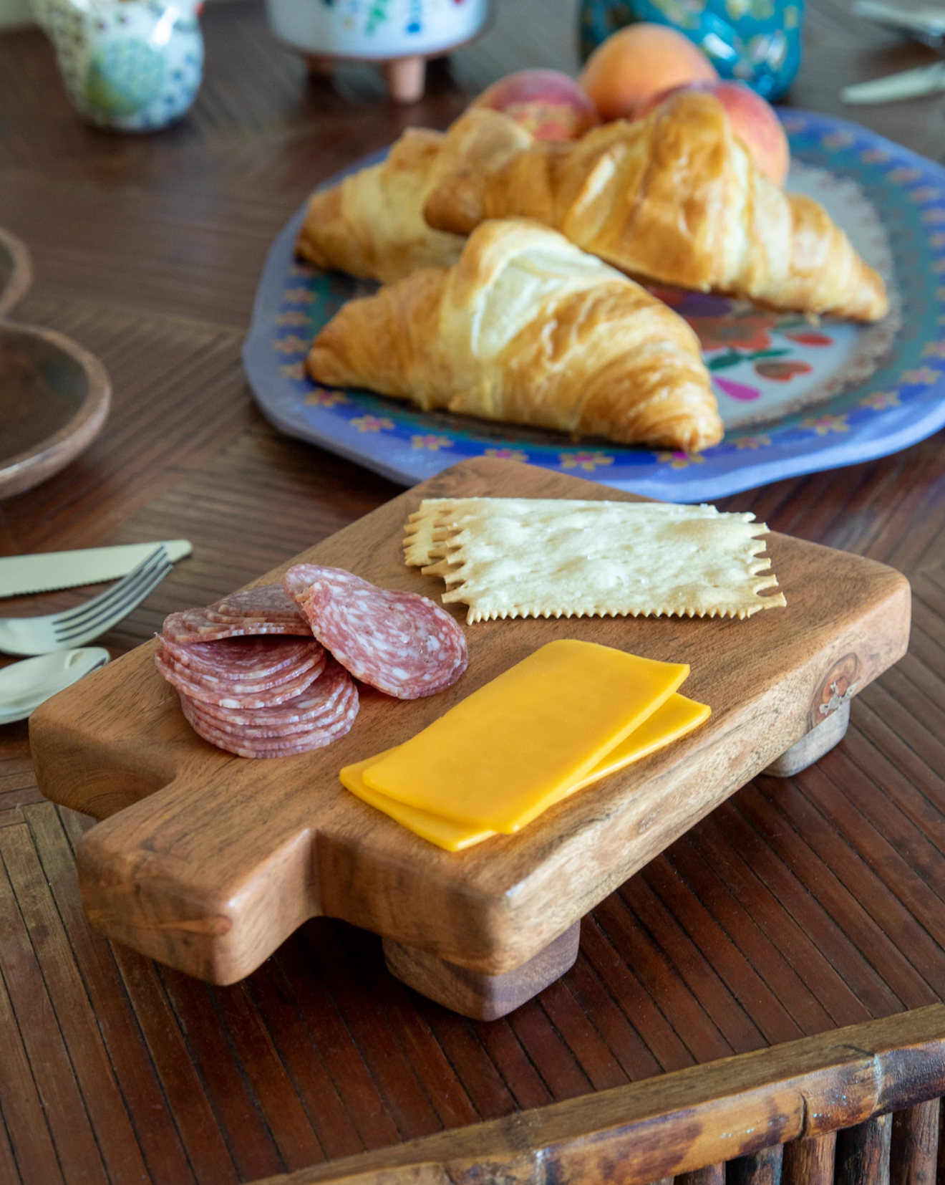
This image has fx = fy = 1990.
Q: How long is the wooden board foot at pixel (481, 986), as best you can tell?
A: 1.6 inches
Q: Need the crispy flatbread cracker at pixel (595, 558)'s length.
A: 3.7 inches
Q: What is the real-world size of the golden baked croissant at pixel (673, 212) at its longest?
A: 6.3 inches
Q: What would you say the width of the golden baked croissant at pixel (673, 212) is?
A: 2.8 inches
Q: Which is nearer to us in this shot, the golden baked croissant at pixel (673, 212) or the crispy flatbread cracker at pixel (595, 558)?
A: the crispy flatbread cracker
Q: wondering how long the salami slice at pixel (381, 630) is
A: 1.9 inches
